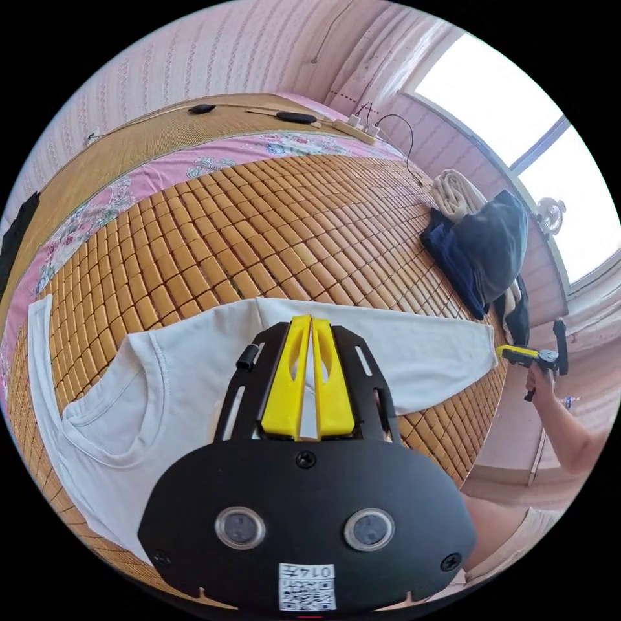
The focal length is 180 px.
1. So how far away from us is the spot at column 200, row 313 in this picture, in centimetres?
roughly 18.8 cm
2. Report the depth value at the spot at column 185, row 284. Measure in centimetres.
roughly 20.2 cm
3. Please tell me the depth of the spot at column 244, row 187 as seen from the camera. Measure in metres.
roughly 0.286 m
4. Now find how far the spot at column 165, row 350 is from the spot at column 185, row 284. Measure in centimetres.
roughly 8.9 cm
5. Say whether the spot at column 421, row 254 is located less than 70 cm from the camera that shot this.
yes
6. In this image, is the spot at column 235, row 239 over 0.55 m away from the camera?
no
